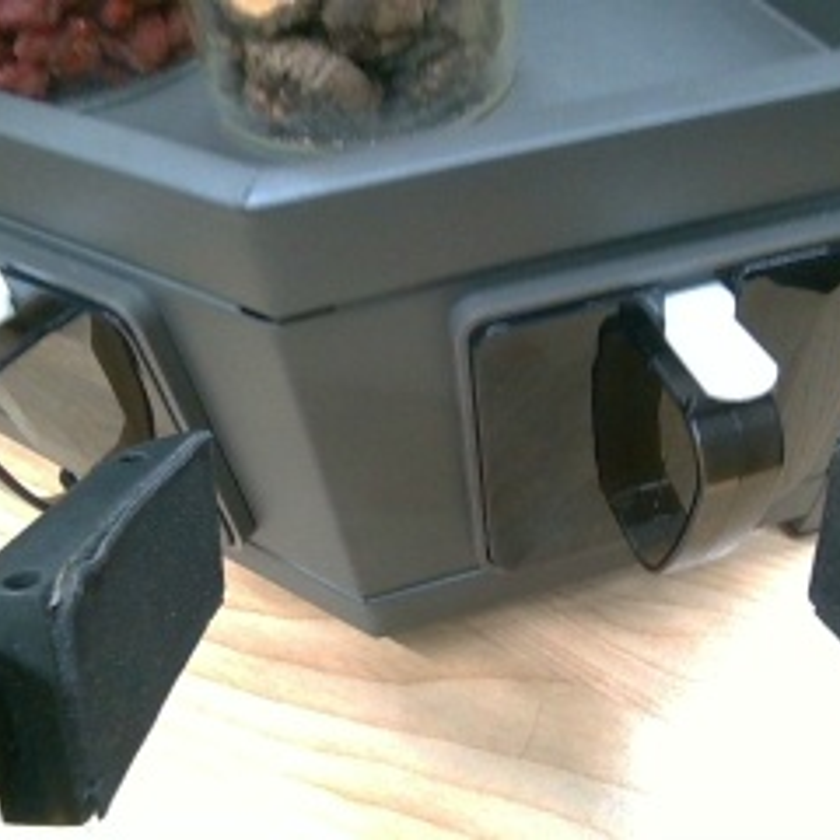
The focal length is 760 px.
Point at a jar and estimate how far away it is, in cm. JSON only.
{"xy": [341, 71], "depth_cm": 13.1}
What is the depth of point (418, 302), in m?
0.120
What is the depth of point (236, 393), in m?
0.141
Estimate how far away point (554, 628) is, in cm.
21.9
